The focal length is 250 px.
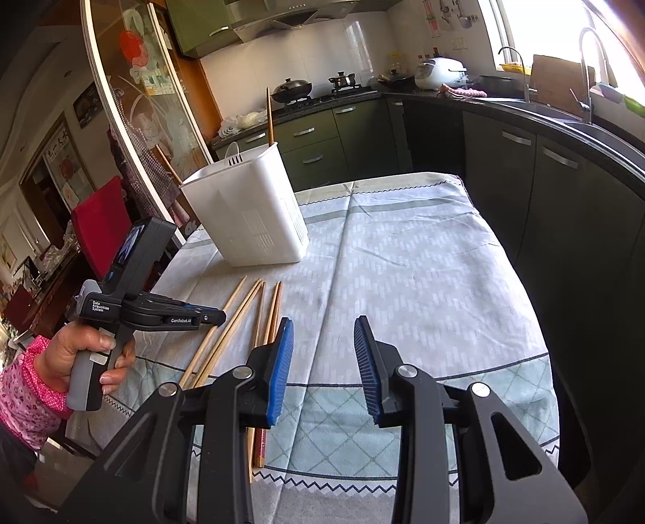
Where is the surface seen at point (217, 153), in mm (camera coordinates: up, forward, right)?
(813, 1555, -746)

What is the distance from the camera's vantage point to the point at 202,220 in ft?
1.070

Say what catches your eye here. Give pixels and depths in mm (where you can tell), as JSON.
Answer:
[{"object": "chopsticks", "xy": [261, 310], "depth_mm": 295}, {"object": "dark cabinets", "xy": [564, 209]}]

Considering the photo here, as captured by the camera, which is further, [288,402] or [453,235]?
[453,235]

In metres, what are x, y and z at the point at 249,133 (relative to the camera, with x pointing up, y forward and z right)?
(0.926, 1.504, -0.491)

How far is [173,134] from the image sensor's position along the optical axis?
1.062 metres

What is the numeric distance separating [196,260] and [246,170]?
10.72 inches

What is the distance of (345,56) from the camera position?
159.1cm

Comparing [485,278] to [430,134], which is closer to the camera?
[485,278]

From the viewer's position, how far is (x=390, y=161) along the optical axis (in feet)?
5.760

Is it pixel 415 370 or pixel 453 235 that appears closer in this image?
pixel 415 370

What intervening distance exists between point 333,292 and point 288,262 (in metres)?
0.095

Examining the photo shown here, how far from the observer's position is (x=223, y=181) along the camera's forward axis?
10.64 inches

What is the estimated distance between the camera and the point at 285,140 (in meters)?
1.579

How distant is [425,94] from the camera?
3.192 feet

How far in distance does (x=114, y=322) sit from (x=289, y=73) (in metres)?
2.276

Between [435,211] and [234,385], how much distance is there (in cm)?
36.8

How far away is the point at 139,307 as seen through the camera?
170 millimetres
